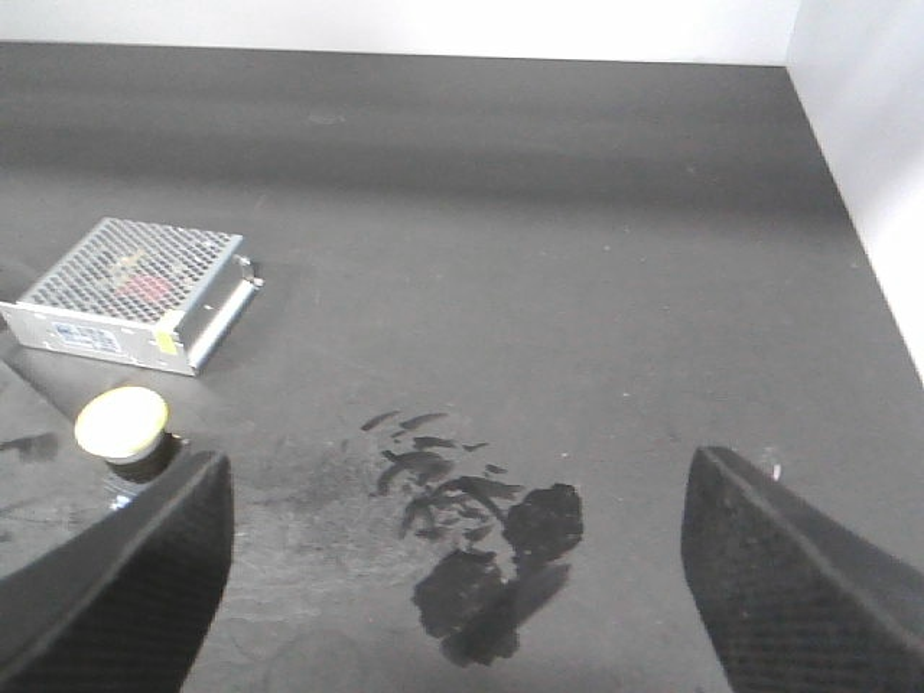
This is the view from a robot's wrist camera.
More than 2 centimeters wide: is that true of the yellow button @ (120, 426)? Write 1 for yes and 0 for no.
1
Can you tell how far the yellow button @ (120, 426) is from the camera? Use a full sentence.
The yellow button @ (120, 426) appears at a camera distance of 33.0 centimeters.
